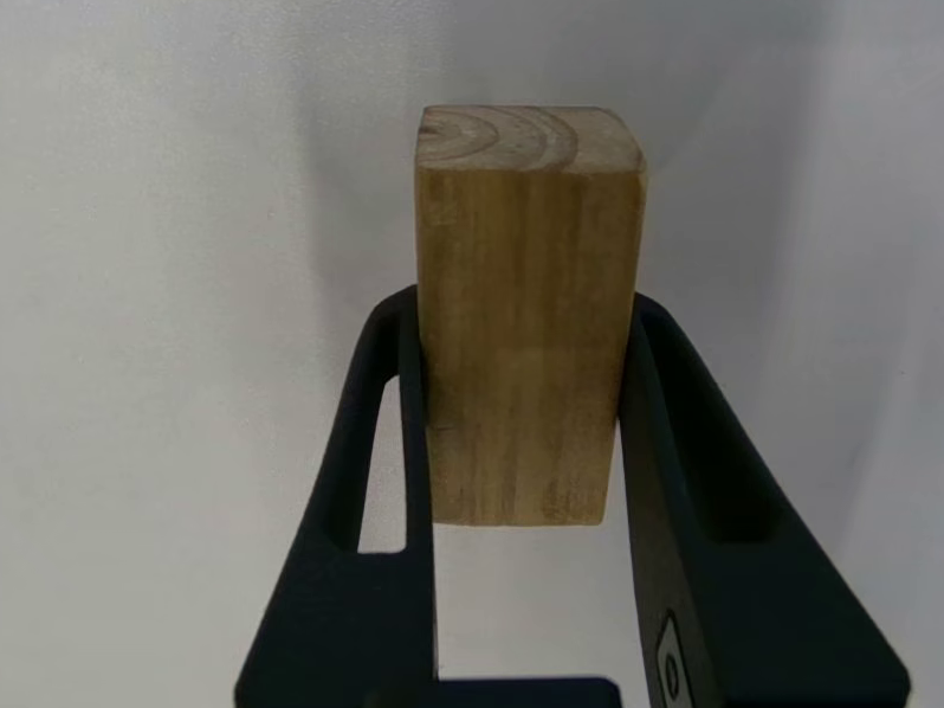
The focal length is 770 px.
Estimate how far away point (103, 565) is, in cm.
17.9
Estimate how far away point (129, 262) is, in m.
0.141
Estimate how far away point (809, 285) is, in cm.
14.2
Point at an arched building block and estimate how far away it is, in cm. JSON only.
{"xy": [529, 311], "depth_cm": 10.2}
